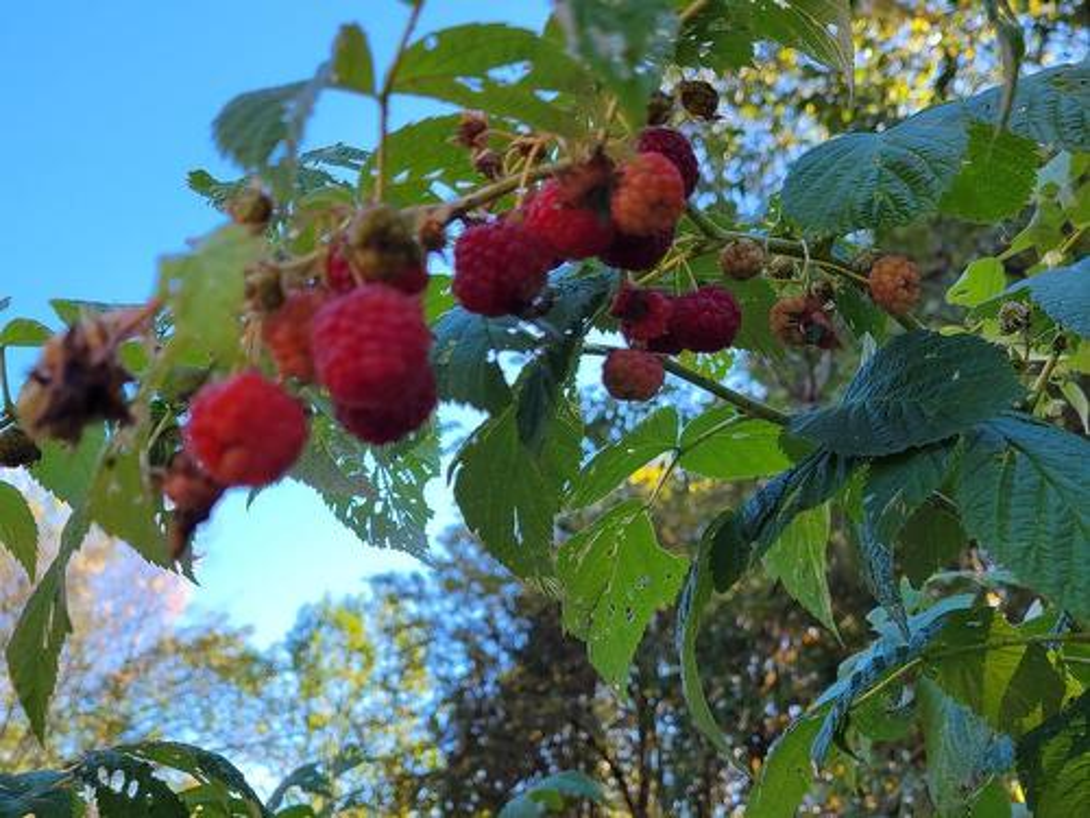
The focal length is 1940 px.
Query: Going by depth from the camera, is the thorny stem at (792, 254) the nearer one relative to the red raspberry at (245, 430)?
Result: nope
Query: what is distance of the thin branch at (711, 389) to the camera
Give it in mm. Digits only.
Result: 399
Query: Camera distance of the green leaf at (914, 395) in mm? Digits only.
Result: 371
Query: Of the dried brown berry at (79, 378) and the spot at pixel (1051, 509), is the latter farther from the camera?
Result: yep
